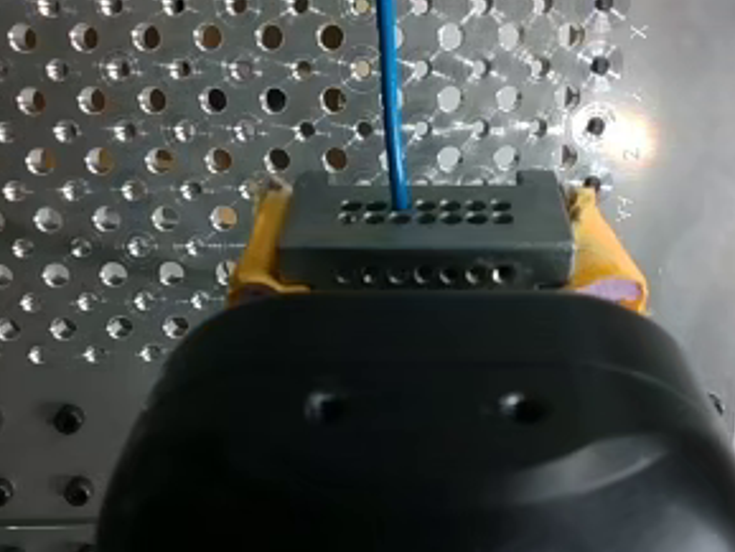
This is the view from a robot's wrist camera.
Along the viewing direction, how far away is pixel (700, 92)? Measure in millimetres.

Approximately 258 mm

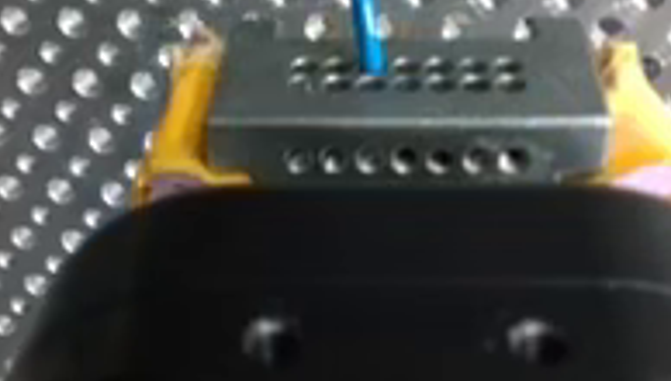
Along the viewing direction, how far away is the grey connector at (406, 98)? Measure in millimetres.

Approximately 113 mm

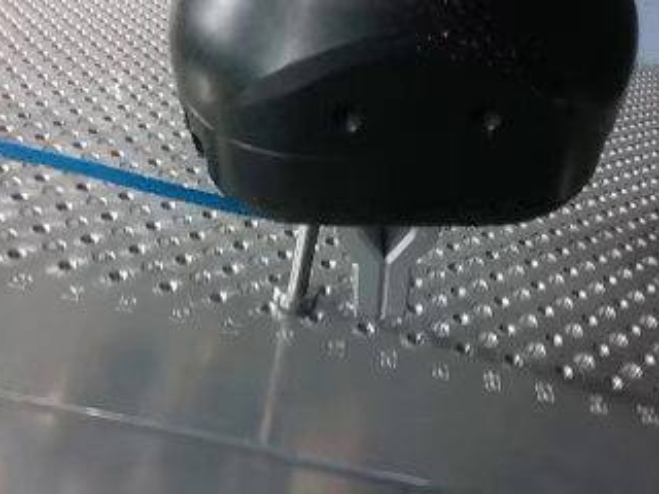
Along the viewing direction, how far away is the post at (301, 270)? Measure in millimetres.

Approximately 243 mm

